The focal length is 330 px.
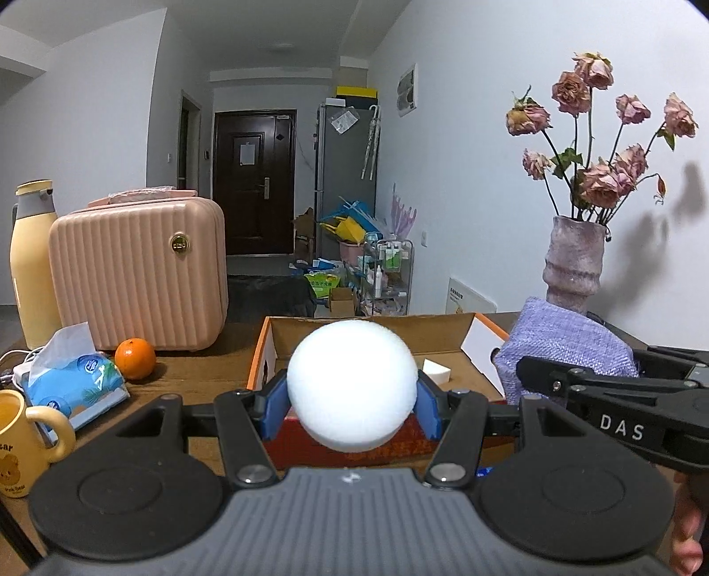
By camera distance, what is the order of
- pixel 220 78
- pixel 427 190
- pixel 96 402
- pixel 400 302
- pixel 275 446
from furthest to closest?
1. pixel 220 78
2. pixel 400 302
3. pixel 427 190
4. pixel 96 402
5. pixel 275 446

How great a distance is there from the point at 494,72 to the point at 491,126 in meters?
0.251

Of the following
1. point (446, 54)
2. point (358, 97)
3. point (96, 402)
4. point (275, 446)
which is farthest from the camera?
point (358, 97)

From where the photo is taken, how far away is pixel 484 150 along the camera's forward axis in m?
1.250

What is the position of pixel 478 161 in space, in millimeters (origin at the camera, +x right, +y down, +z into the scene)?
(555, -595, 1303)

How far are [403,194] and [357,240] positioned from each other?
20.90 inches

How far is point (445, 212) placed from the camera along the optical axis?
166.3 cm

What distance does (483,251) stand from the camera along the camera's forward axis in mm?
1333

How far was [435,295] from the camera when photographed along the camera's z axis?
5.973 ft

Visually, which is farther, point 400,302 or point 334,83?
point 334,83

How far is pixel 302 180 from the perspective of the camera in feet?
14.908

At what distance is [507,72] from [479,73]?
22.8cm

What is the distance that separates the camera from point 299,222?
448.9cm

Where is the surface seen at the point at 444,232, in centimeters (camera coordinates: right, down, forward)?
(48.7, -33.8, 169.6)

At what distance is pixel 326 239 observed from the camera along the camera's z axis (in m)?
3.022

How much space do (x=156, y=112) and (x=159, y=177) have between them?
0.595 m

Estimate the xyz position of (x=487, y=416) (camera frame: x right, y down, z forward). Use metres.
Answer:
(0.041, 0.037, 0.091)

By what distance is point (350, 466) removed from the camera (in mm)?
288

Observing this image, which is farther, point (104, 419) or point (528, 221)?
point (528, 221)

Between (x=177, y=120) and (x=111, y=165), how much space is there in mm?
954

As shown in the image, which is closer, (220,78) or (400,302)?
(400,302)

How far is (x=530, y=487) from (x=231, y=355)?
49.7cm

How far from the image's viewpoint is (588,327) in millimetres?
167
